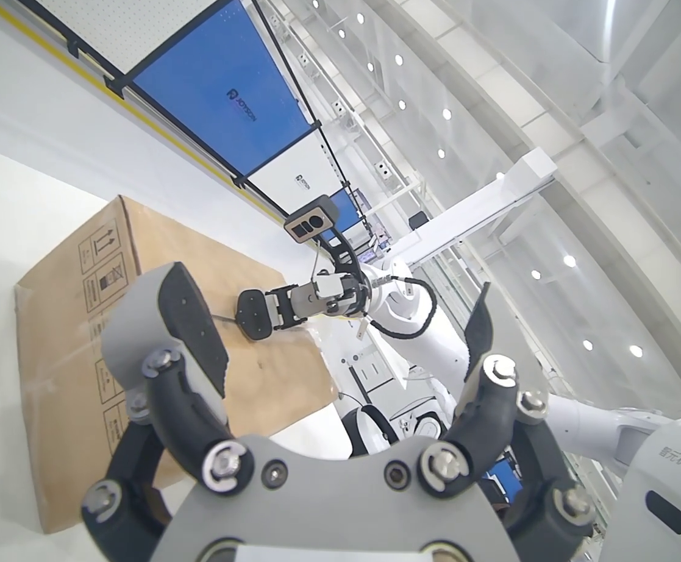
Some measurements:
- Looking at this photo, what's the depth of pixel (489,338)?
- 0.09 m.
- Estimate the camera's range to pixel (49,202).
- 0.36 m.
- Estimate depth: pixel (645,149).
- 6.27 m.
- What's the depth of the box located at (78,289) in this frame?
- 0.24 m.
